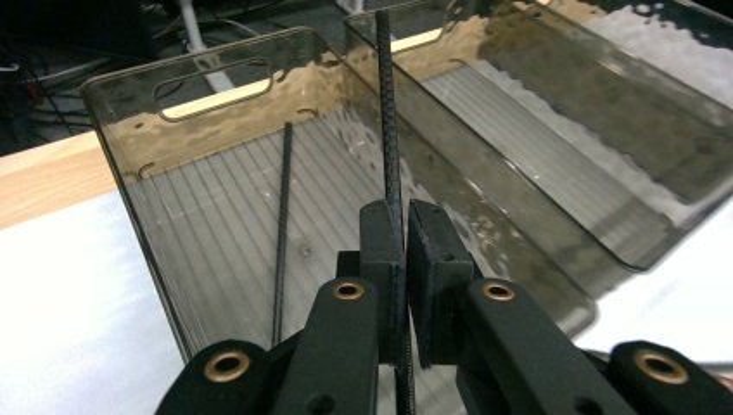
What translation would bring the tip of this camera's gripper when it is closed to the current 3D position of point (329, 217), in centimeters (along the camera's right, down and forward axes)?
(-3.6, -0.1, 15.1)

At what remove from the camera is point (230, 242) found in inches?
9.74

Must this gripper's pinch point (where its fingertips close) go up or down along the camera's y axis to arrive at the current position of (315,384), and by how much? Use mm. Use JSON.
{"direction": "down", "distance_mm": 16}

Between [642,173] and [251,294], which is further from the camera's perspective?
[642,173]

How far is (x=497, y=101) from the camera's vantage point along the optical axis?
1.194 feet

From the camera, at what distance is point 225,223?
0.26m

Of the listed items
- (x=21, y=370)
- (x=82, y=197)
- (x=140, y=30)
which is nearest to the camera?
(x=21, y=370)

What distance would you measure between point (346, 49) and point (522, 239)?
0.20 metres

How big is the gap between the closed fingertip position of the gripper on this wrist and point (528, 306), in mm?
52

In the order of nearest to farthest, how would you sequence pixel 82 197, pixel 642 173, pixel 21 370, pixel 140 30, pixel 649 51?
pixel 21 370
pixel 82 197
pixel 642 173
pixel 649 51
pixel 140 30

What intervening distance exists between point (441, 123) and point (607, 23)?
0.34 m

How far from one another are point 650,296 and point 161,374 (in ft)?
1.02

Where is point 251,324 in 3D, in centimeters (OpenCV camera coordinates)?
(-6.7, 6.8, 21.8)

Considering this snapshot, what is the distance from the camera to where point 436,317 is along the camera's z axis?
7.8 centimetres

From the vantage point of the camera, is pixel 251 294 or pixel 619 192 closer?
pixel 251 294

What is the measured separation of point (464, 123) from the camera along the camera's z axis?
22.4 centimetres

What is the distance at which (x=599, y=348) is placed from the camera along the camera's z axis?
230 millimetres

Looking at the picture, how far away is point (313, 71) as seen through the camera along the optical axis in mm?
296

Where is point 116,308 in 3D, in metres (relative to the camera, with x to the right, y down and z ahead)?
(-0.146, 0.059, 0.217)

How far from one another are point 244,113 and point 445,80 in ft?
0.66

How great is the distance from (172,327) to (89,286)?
0.411 ft

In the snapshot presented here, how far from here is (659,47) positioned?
401 mm

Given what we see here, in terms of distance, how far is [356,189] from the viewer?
28.2cm

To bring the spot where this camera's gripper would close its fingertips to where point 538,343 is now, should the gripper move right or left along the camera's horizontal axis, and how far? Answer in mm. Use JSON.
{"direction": "right", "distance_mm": 17}

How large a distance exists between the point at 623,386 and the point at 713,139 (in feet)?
0.93

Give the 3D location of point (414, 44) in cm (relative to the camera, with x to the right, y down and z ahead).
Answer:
(4.5, -15.4, 35.3)

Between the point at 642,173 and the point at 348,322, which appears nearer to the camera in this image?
the point at 348,322
